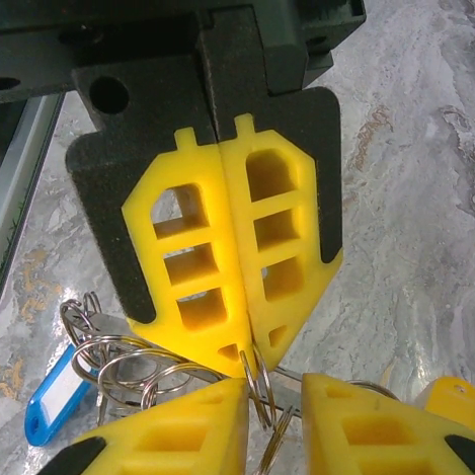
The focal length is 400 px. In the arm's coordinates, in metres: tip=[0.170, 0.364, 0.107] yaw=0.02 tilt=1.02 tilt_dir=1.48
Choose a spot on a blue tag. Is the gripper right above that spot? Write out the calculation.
Blue tag: pixel (53, 400)
Where the gripper would land: (238, 438)
Error right in the image ≈ -0.075 m
Error up in the image ≈ 0.012 m
Image right, in the arm's axes = (cos(yaw), sin(yaw)) = (cos(0.02), sin(0.02)) = (1.000, 0.020)
Image up, in the arm's axes = (-sin(yaw), cos(yaw)) = (-0.020, 1.000)
Move = error right · image right + error up · image up = -0.075 · (1.000, 0.020) + 0.012 · (-0.020, 1.000) = (-0.075, 0.011) m
Goal = tip + move = (0.170, 0.364) + (-0.075, 0.011) = (0.095, 0.375) m
Distance to move = √((-0.075)² + 0.011²) = 0.076 m
Lined up (within 0.02 m)? 0.076 ≥ 0.02, so no
